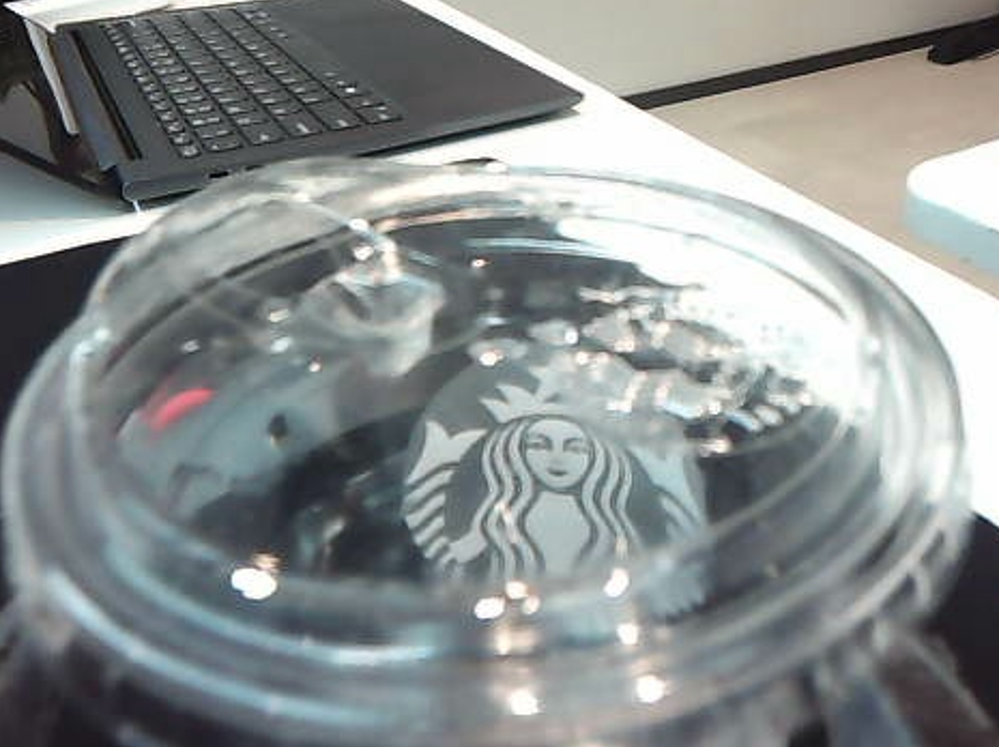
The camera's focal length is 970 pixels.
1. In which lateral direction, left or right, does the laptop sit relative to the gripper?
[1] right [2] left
[2] left
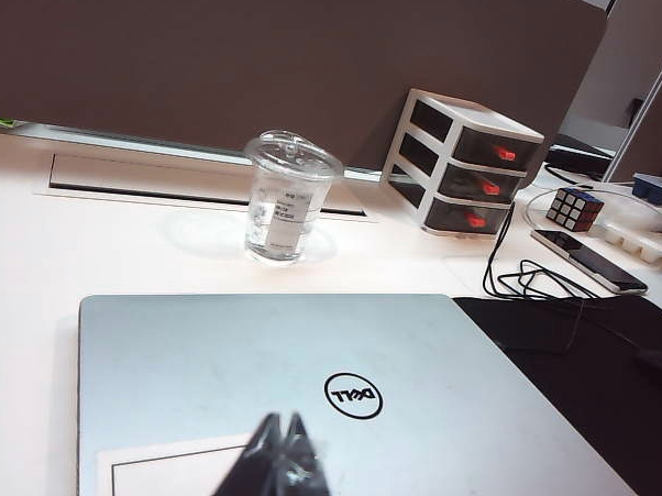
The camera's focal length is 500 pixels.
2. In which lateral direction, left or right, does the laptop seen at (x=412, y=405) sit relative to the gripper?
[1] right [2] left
[1] right
